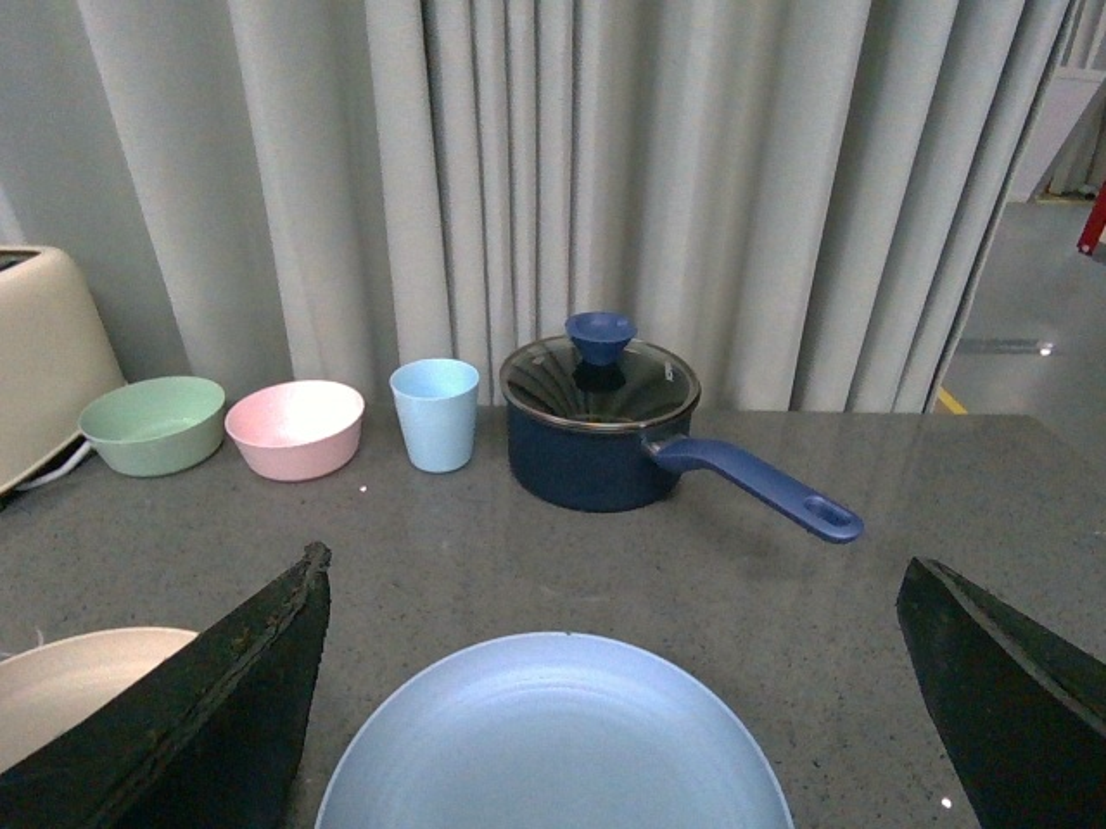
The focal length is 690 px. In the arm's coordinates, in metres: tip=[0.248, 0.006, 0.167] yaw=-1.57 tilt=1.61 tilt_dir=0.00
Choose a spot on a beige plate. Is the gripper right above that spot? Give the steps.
Beige plate: pixel (56, 683)
Spot straight below the gripper: below the picture
Error right in the picture ≈ -0.296 m
Error up in the picture ≈ 0.196 m
Picture right, in the arm's axes = (cos(yaw), sin(yaw)) = (cos(-1.57), sin(-1.57)) = (0.001, -1.000)
Picture up, in the arm's axes = (-sin(yaw), cos(yaw)) = (1.000, 0.001)
Move = error right × picture right + error up × picture up = -0.296 × (0.001, -1.000) + 0.196 × (1.000, 0.001) = (0.196, 0.296) m
Goal = tip + move = (0.248, 0.006) + (0.196, 0.296) = (0.444, 0.302) m
Distance to move = √(0.196² + 0.296²) = 0.355 m
Lined up (within 0.02 m)? 0.355 ≥ 0.02, so no
